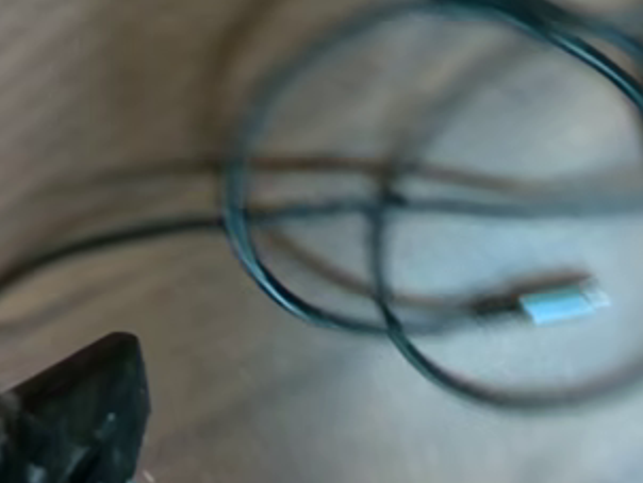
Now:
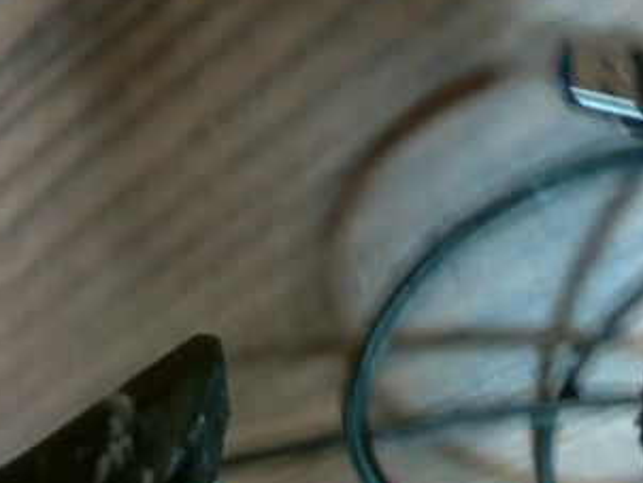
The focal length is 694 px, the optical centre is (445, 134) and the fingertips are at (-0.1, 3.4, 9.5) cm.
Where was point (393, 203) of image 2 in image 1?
[267, 50]
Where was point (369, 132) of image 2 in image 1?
out of view
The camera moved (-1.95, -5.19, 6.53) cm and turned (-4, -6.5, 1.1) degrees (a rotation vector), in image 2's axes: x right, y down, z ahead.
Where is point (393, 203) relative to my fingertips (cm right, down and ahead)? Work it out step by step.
In image 1: (267, 50)
Lens distortion: small
Without the rotation = (267, 50) rotated by (4, 6.5, -1.1) degrees = (345, 5)
Parallax in y = 5 − 203 = -198 px
Pixels from centre = 5 − 134 = -129 px
Depth = (focal length × move down − pixels from centre × move ahead) ÷ parallax = (694 × (-5.19) − (-129) × 6.53) ÷ (-198) = (-3601.86 − (-842.37)) ÷ (-198) = -2759.49 ÷ (-198) = 13.9 cm
Right of the camera = (x − centre x) × depth ÷ focal length = (393 − 445) × 13.9 ÷ 694 = -1.0 cm
Down from the camera = (y − centre y) × depth ÷ focal length = (203 − 134) × 13.9 ÷ 694 = 1.4 cm
From the fingertips = (right, down, depth) − fingertips = (-1.0, 1.4, 13.9) − (-0.1, 3.4, 9.5) = (-0.9, -2.0, 4.4) cm
If I closed now, would that point be between the fingertips? no
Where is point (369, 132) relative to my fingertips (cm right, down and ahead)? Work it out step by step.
In image 1: out of view, so can't triangulate
Depth by eye ≈ 13.3 cm
Right of the camera = (x − centre x) × depth ÷ focal length = (369 − 445) × 13.3 ÷ 694 = -1.5 cm
Down from the camera = (y − centre y) × depth ÷ focal length = (132 − 134) × 13.3 ÷ 694 = 0.0 cm
From the fingertips = (right, down, depth) − fingertips = (-1.5, 0.0, 13.3) − (-0.1, 3.4, 9.5) = (-1.4, -3.4, 3.8) cm
If I closed now, would that point be between the fingertips? no
